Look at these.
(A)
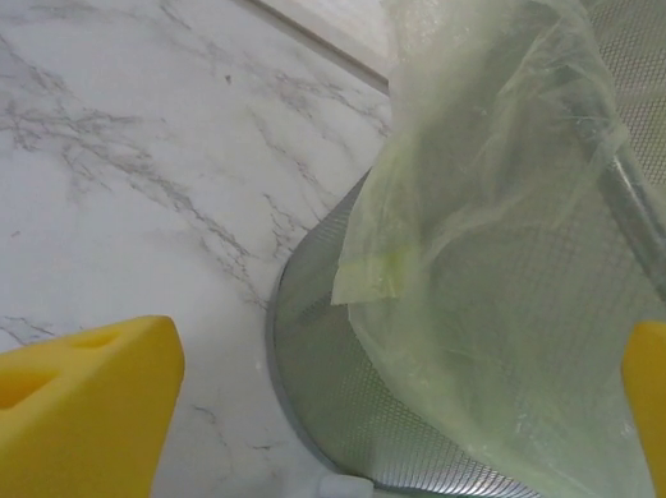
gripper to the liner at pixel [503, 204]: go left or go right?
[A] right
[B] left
A
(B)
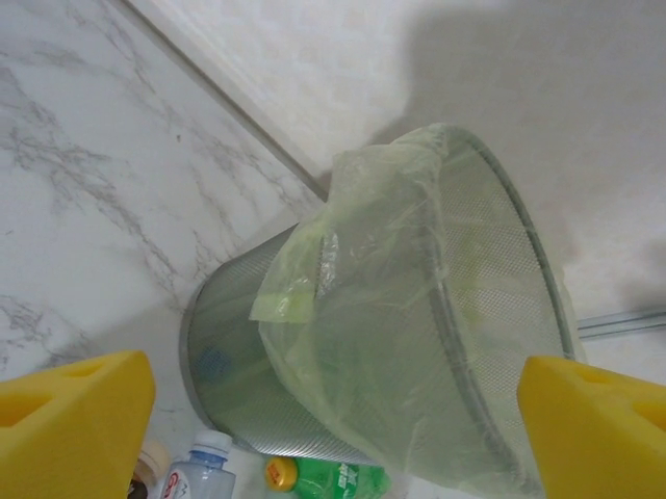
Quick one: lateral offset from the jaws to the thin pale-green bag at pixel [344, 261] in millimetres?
right by 3 mm
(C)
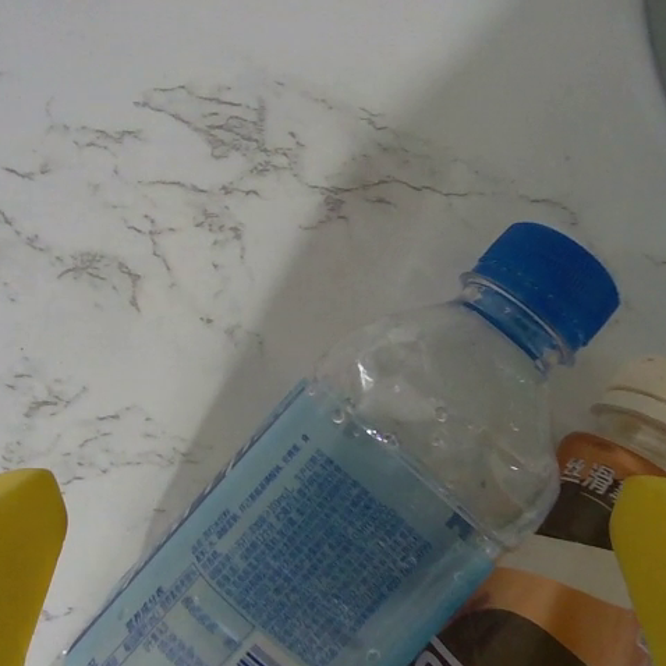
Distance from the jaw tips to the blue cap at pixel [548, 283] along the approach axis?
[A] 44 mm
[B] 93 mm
A
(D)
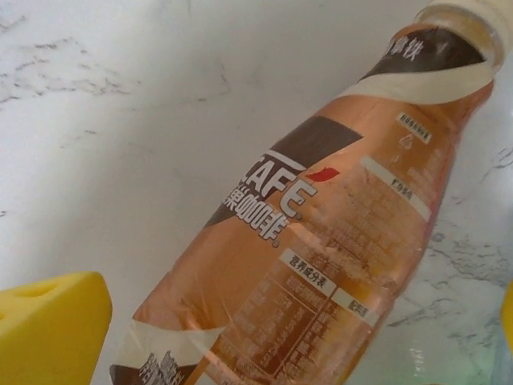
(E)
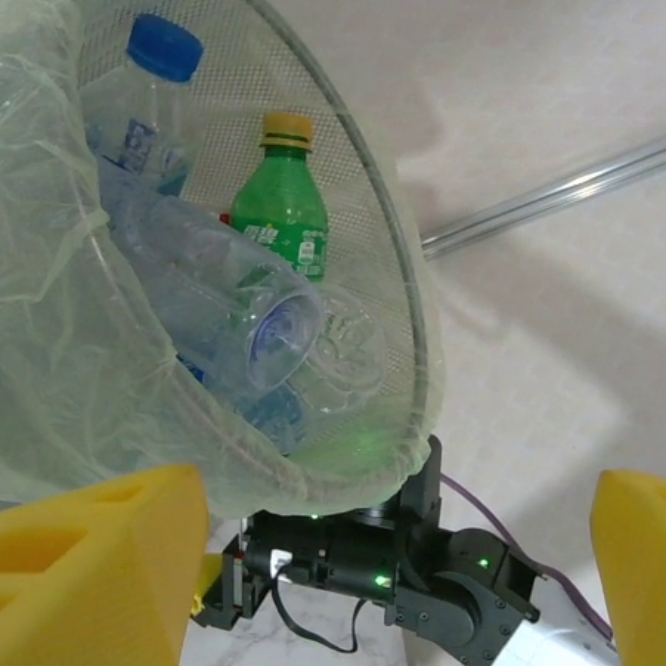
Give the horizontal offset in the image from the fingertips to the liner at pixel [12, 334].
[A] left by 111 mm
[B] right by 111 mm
A
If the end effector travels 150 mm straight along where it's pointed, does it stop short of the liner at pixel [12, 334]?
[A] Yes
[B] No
B
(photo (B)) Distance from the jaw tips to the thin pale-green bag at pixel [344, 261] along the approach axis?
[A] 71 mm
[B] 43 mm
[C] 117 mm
C
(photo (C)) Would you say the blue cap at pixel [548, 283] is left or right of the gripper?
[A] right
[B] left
A
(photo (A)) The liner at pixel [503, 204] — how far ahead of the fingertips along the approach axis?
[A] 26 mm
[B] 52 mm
B
